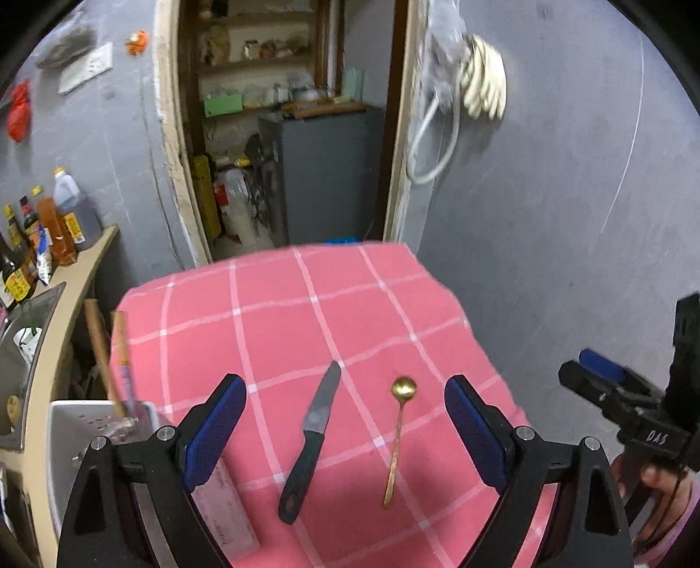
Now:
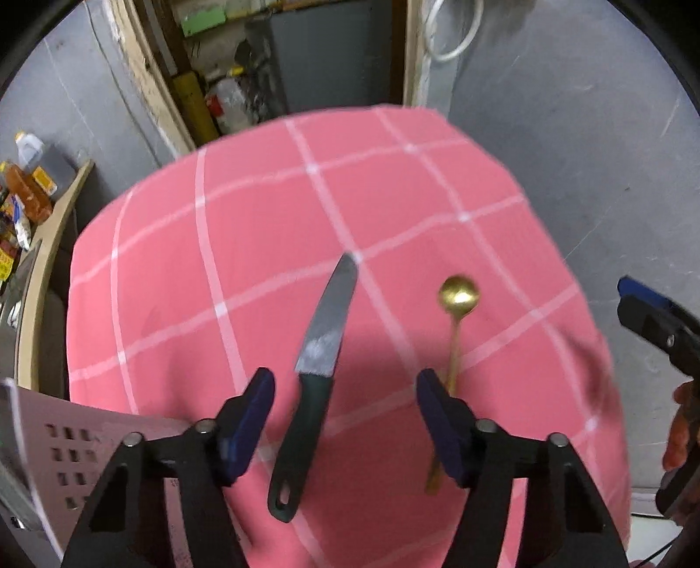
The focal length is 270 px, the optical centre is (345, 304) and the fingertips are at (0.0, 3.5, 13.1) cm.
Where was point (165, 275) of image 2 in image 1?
[210, 359]
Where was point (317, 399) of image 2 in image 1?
[314, 446]
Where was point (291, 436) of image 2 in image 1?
[296, 468]
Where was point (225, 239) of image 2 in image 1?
[255, 343]
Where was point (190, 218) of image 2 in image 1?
[229, 322]
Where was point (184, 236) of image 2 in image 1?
[225, 334]
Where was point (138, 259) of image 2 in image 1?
[186, 342]
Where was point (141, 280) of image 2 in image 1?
[189, 358]
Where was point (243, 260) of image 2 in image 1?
[268, 359]
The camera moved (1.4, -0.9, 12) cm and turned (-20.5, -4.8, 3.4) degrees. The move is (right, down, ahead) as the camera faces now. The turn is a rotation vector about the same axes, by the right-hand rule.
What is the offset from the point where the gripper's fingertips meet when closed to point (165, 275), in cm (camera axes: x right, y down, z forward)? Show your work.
Same point in image 1: (210, 359)
Lens distortion: too large to triangulate
Estimated depth: about 18.7 cm
Right of the camera: about -15.0 cm
Down from the camera: about -2.4 cm
From the fingertips = (right, down, depth) - fingertips = (-15.0, -2.4, 18.7) - (0.0, 3.5, 13.1) = (-15.0, -5.9, 5.6) cm
Between the fingers? no
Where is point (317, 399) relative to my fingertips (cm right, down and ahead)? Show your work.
Same point in image 1: (314, 446)
Lens distortion: too large to triangulate
Estimated depth: about 15.6 cm
Right of the camera: about -1.7 cm
Down from the camera: about 5.8 cm
From the fingertips = (right, down, depth) - fingertips = (-1.7, 5.8, 15.6) - (0.0, 3.5, 13.1) = (-1.7, 2.3, 2.5) cm
Between the fingers? no
